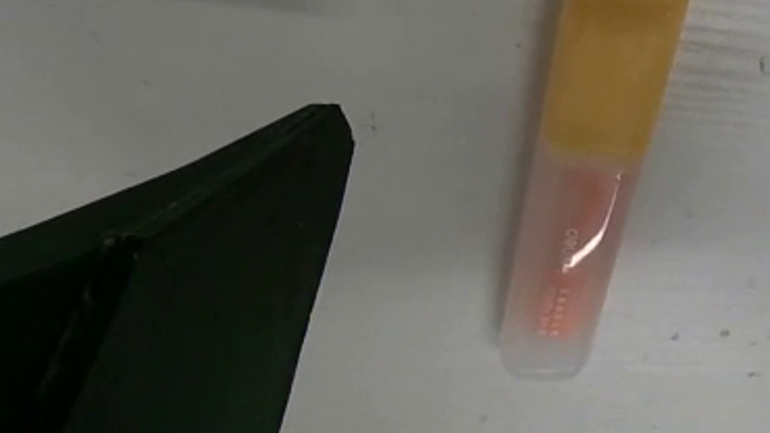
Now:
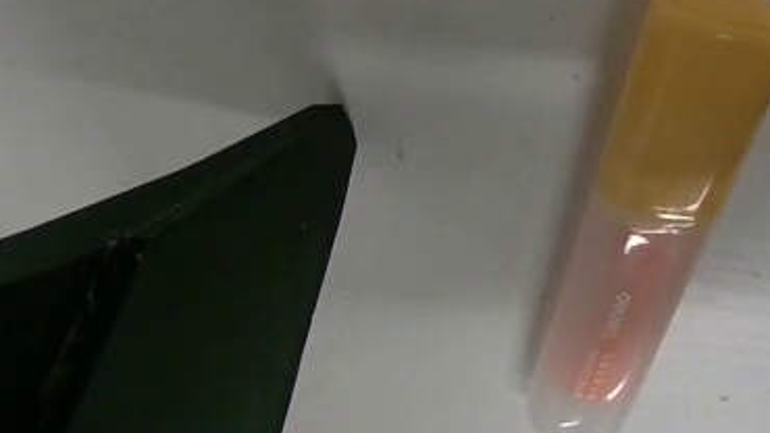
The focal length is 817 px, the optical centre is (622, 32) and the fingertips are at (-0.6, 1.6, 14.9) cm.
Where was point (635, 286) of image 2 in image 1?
[581, 224]
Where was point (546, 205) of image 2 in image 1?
[501, 166]
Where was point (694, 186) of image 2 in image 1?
[621, 128]
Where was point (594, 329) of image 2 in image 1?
[549, 268]
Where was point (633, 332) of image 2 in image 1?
[584, 268]
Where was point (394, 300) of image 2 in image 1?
[375, 265]
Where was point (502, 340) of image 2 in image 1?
[473, 295]
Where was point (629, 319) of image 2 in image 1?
[579, 256]
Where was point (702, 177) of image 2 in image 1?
[627, 119]
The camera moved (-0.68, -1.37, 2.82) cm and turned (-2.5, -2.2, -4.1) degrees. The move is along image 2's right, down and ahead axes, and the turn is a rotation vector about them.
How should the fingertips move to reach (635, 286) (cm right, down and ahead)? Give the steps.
In image 1: (581, 224)
Lens distortion: small
Without the rotation = (581, 224) rotated by (2.5, 2.2, 4.1) degrees = (600, 184)
Disparity in y = 184 - 286 = -102 px
Pixels from centre = 184 - 32 = 152 px
Depth = (focal length * move down - pixels from centre * move ahead) / disparity = (817 * (-1.37) - 152 * 2.82) / (-102) = (-1119.29 - 428.64) / (-102) = -1547.93 / (-102) = 15.2 cm
Right of the camera = (x - centre x) * depth / focal length = (635 - 622) * 15.2 / 817 = 0.2 cm
Down from the camera = (y - centre y) * depth / focal length = (286 - 32) * 15.2 / 817 = 4.7 cm
From the fingertips = (right, down, depth) - fingertips = (0.2, 4.7, 15.2) - (-0.6, 1.6, 14.9) = (0.8, 3.1, 0.3) cm
Between the fingers? no
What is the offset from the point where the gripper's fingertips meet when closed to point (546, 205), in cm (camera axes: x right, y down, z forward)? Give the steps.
In image 1: (501, 166)
Lens distortion: small
Without the rotation = (501, 166) rotated by (2.5, 2.2, 4.1) degrees = (526, 121)
Disparity in y = 121 - 205 = -84 px
Pixels from centre = 121 - 32 = 89 px
Depth = (focal length * move down - pixels from centre * move ahead) / disparity = (817 * (-1.37) - 89 * 2.82) / (-84) = (-1119.29 - 250.98) / (-84) = -1370.27 / (-84) = 16.3 cm
Right of the camera = (x - centre x) * depth / focal length = (546 - 622) * 16.3 / 817 = -1.5 cm
Down from the camera = (y - centre y) * depth / focal length = (205 - 32) * 16.3 / 817 = 3.5 cm
From the fingertips = (right, down, depth) - fingertips = (-1.5, 3.5, 16.3) - (-0.6, 1.6, 14.9) = (-0.9, 1.9, 1.4) cm
Between the fingers? no
